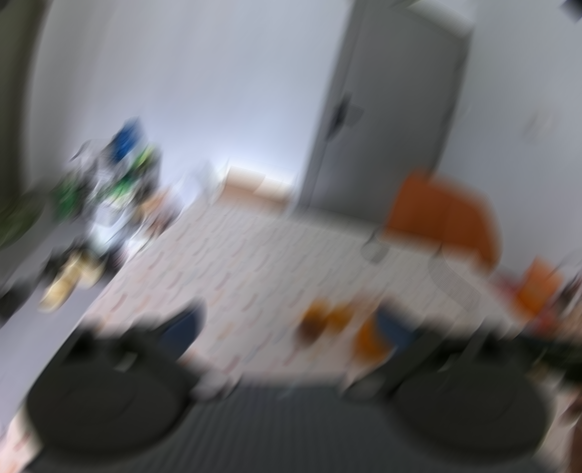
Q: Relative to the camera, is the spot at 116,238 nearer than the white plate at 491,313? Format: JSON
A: {"answer": false}
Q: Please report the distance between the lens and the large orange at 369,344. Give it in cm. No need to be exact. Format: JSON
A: {"answer_cm": 25}
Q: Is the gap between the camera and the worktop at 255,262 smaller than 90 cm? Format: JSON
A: {"answer": true}
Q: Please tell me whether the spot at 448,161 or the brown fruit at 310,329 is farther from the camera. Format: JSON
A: {"answer": "spot at 448,161"}
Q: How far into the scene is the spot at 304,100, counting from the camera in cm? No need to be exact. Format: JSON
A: {"answer_cm": 153}
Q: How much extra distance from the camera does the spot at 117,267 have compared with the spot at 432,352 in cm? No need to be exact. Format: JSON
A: {"answer_cm": 124}
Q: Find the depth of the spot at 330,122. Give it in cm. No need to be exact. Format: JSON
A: {"answer_cm": 158}
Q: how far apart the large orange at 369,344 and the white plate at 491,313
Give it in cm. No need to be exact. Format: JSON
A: {"answer_cm": 27}
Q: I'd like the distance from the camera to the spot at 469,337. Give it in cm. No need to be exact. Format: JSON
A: {"answer_cm": 8}
